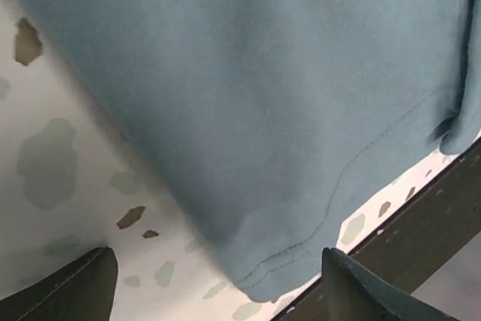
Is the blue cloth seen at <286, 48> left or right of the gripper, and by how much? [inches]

0.9 inches right, approximately.

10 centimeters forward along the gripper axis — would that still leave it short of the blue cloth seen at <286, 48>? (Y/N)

N

